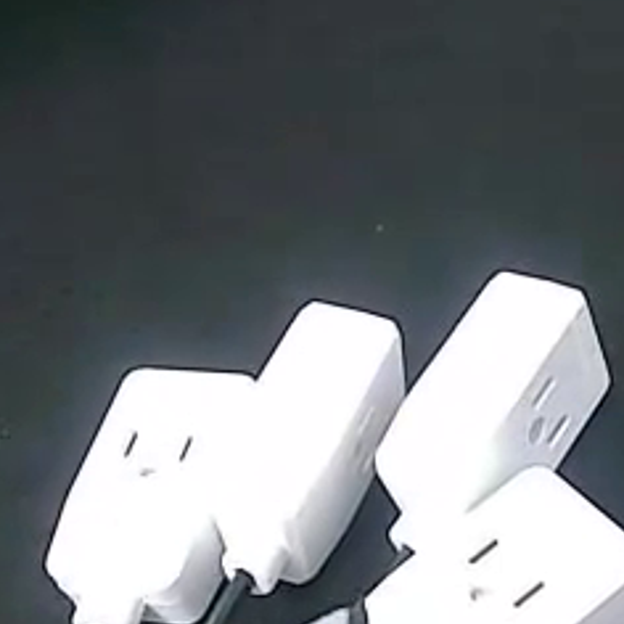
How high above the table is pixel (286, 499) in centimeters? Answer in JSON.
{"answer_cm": 2.7}
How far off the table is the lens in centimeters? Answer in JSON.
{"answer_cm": 20.1}
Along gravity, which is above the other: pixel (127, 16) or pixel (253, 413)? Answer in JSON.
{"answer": "pixel (253, 413)"}
